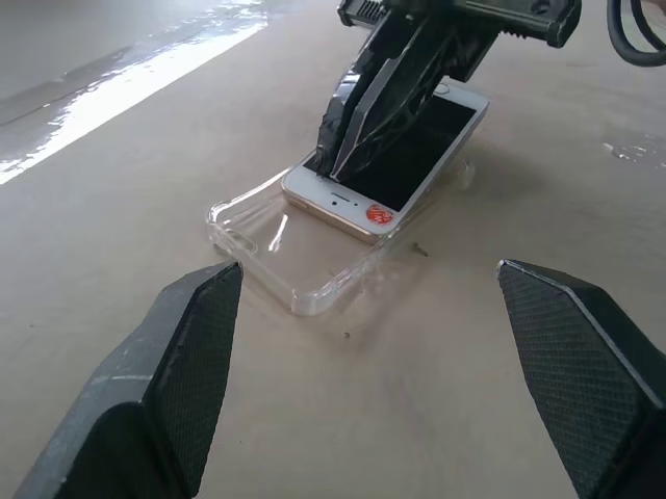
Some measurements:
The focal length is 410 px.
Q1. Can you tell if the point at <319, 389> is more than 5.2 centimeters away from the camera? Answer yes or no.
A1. yes

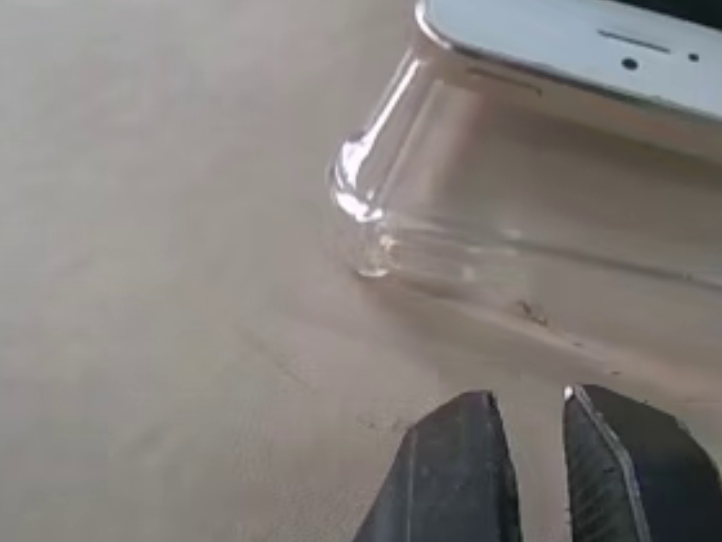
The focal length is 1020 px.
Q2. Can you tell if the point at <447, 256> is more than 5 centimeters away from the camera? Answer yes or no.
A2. yes

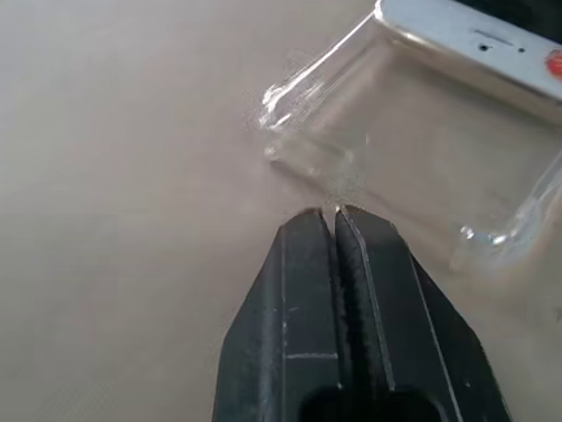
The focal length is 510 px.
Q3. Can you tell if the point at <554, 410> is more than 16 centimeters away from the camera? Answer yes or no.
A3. no

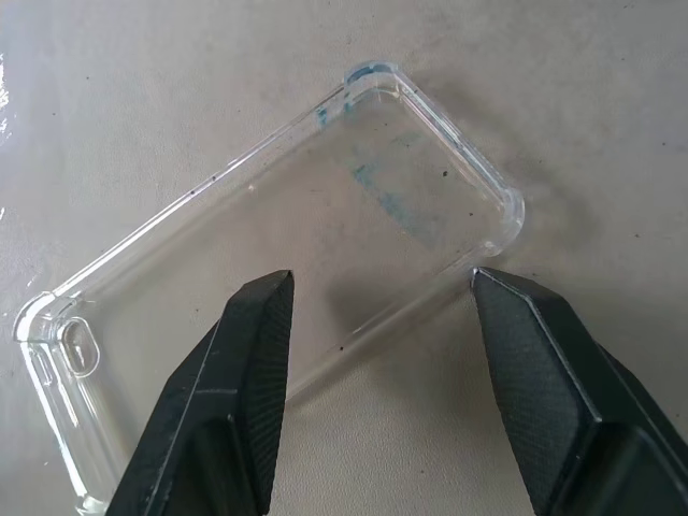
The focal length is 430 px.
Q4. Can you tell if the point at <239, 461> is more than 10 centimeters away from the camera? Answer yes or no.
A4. no

